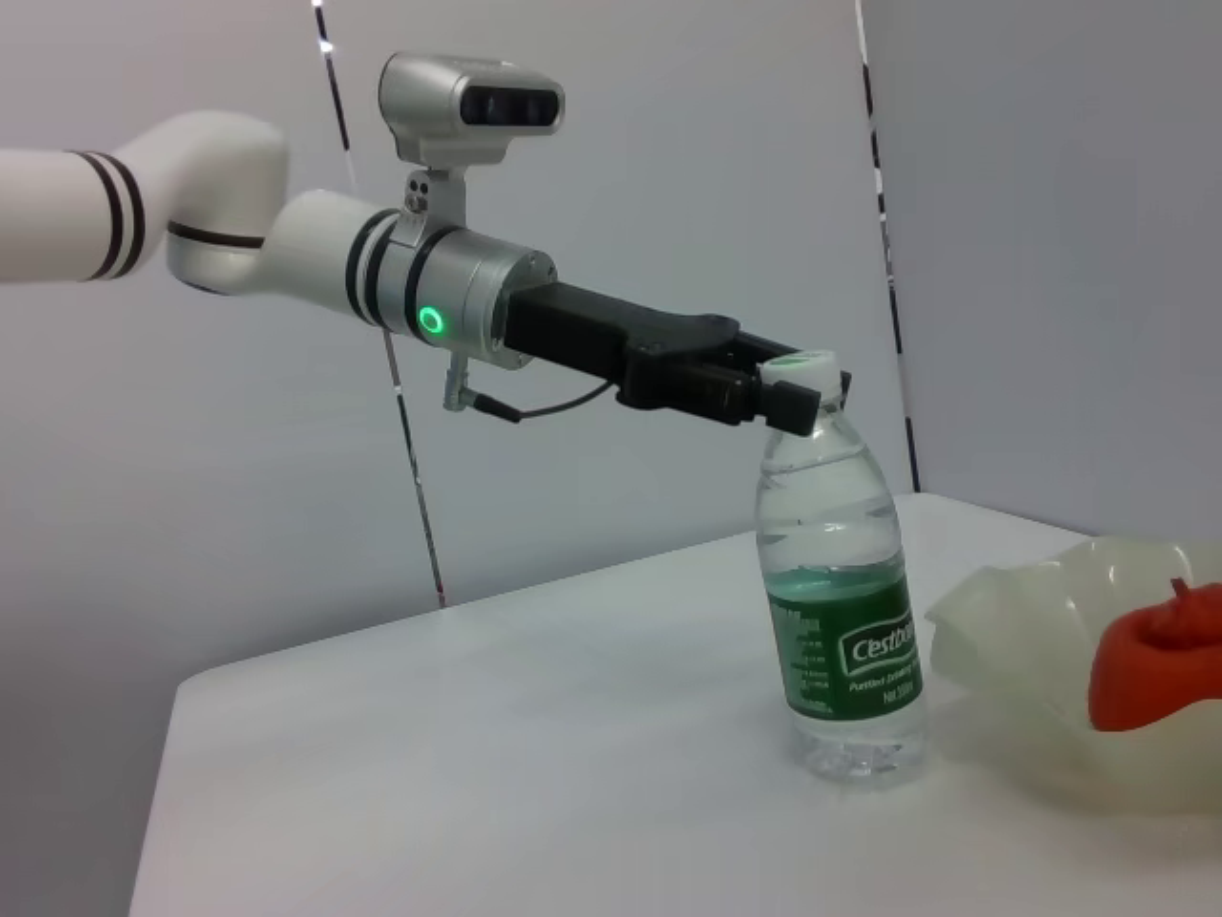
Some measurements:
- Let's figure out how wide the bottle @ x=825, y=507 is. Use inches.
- approximately 2.4 inches
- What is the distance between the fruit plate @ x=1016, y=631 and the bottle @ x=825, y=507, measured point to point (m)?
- approximately 0.138 meters
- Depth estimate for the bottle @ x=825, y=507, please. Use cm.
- approximately 48.7 centimeters
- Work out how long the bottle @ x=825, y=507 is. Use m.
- approximately 0.187 meters
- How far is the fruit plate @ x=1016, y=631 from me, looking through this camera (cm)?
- approximately 55.5 centimeters
